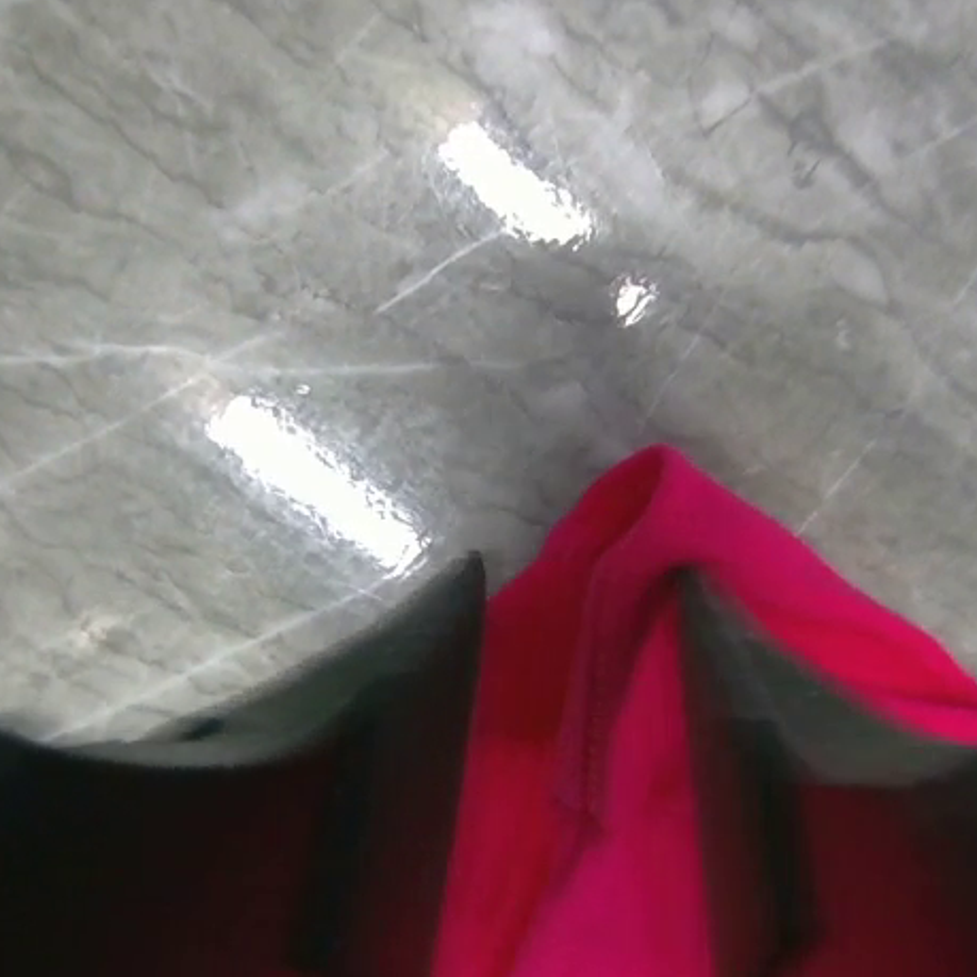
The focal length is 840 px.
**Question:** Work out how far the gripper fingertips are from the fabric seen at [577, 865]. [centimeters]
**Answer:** roughly 6.5 cm

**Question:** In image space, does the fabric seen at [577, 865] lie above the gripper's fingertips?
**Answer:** no

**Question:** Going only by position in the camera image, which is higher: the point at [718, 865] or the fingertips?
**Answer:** the fingertips

